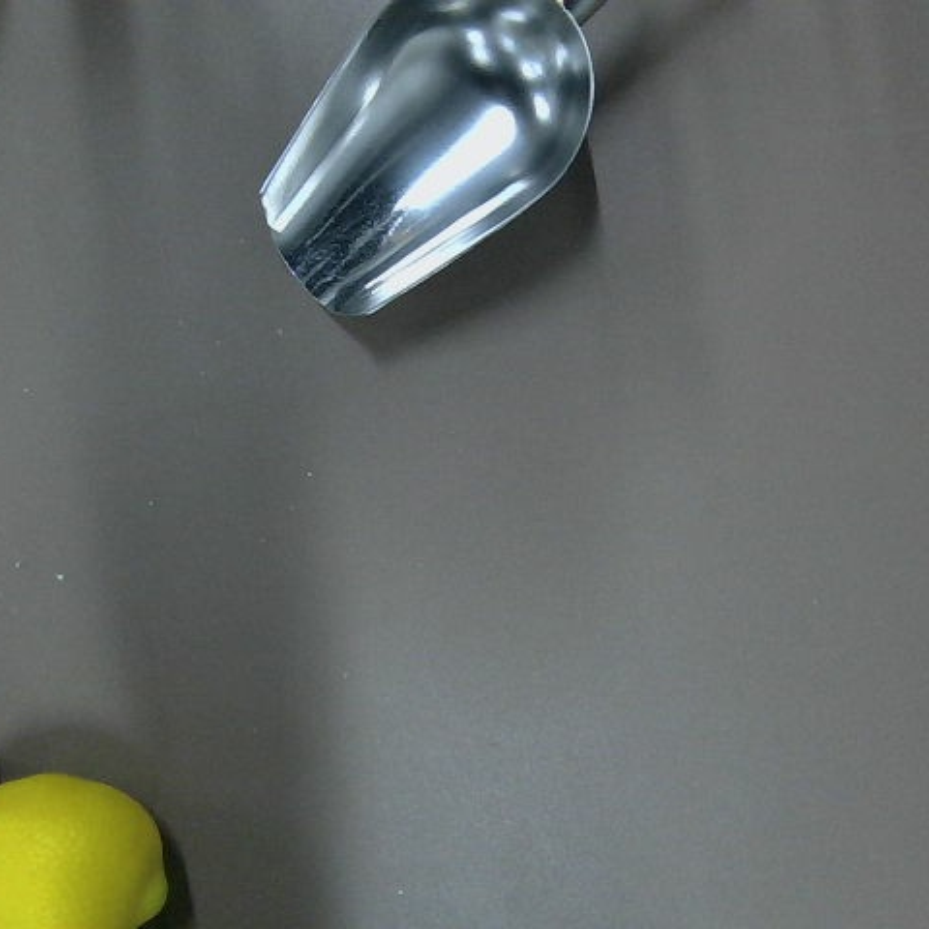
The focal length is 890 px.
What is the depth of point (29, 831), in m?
0.337
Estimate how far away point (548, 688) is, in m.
0.380
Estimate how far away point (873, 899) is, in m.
0.370
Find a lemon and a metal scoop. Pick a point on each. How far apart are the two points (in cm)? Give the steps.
Lemon: pixel (49, 850), depth ≈ 33.4 cm
Metal scoop: pixel (449, 120), depth ≈ 35.8 cm
Difference in the image plane ≈ 31.9 cm
Depth difference = 35.8 - 33.4 = 2.4 cm
Straight-line distance = √(difference in the image plane² + depth difference²) = √(31.9² + 2.4²) = 32.0 cm
